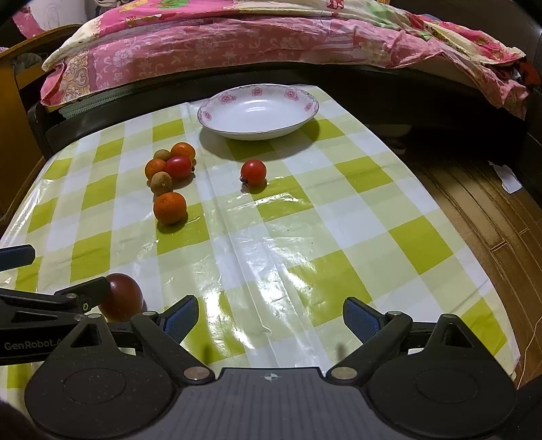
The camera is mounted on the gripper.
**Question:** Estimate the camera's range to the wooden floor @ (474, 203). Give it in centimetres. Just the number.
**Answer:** 66.2

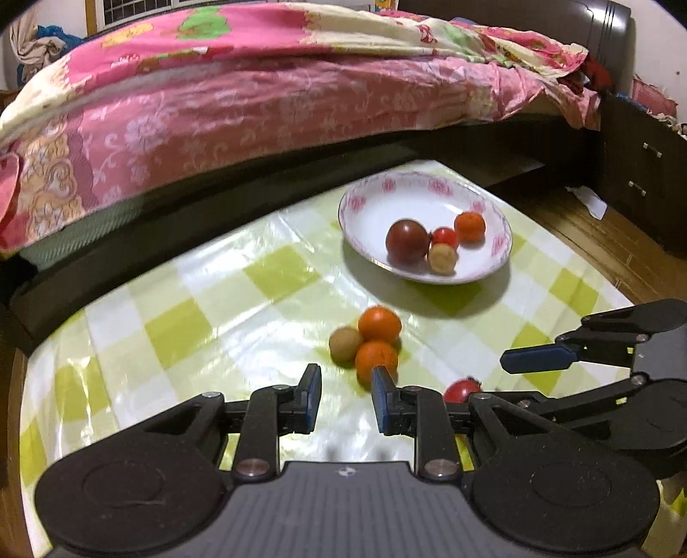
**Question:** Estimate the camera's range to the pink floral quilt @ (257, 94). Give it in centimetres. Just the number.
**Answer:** 27.7

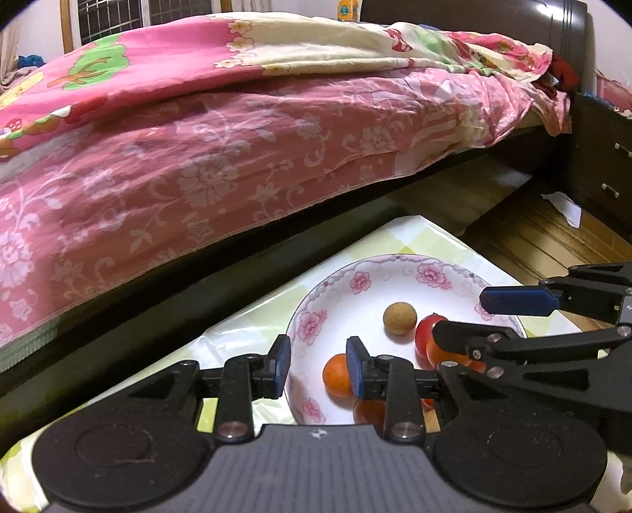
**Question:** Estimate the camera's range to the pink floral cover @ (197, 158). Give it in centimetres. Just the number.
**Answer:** 17.9

